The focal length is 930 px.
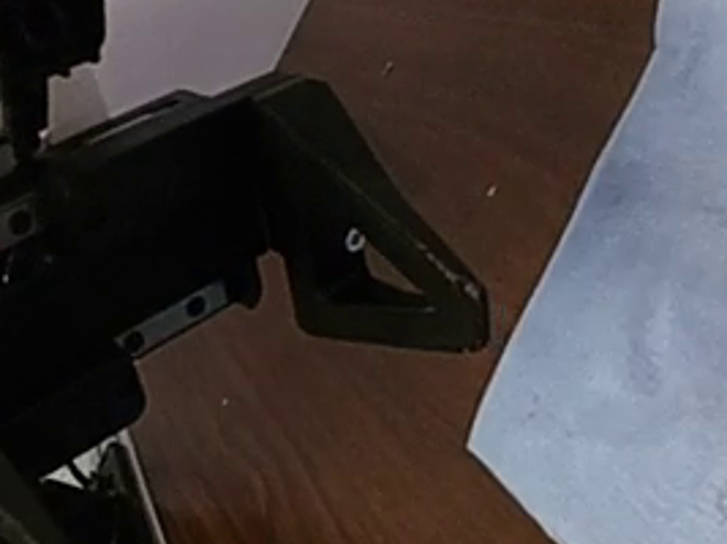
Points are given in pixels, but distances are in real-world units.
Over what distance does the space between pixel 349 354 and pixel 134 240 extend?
0.249 m

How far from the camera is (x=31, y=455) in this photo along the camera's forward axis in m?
0.207

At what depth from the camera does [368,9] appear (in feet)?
1.975

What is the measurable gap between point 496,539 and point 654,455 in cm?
8.4

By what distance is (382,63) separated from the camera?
548mm

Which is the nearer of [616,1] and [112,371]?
[112,371]

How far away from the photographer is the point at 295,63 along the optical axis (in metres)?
0.685

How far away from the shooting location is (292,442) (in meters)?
0.477

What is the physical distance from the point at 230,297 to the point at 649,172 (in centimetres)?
15.3

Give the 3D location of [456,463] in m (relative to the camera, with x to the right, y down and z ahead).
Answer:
(0.036, 0.075, 0.355)

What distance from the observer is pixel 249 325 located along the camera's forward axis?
1.911 feet

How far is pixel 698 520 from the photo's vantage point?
23.4 centimetres

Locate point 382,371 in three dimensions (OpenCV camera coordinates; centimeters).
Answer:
(0.9, 4.6, 42.8)

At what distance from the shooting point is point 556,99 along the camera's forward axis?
15.25 inches

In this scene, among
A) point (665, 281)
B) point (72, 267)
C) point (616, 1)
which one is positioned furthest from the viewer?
point (616, 1)

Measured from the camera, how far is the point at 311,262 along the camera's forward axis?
0.760 ft

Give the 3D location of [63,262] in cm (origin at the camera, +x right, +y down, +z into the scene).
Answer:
(-7.1, -0.2, 21.1)

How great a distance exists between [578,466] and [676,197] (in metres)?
0.093

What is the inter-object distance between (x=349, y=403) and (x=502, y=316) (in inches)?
4.27

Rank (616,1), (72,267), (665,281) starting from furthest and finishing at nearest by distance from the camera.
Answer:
1. (616,1)
2. (665,281)
3. (72,267)

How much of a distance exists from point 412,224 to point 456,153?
0.844 feet

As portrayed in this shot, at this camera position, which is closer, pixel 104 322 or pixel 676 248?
pixel 104 322
